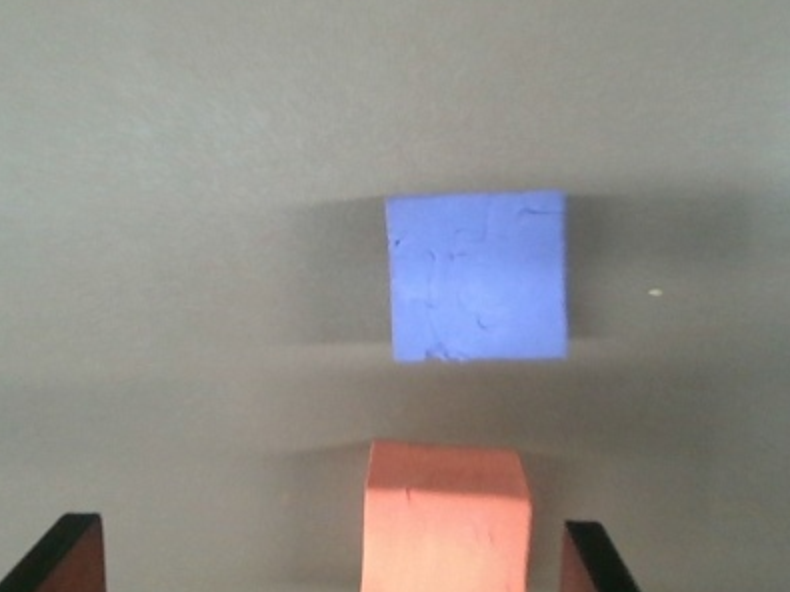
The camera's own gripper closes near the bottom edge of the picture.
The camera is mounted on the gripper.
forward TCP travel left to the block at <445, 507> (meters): 0.118
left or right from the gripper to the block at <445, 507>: right
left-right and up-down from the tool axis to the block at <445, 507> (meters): right 0.033, down 0.035
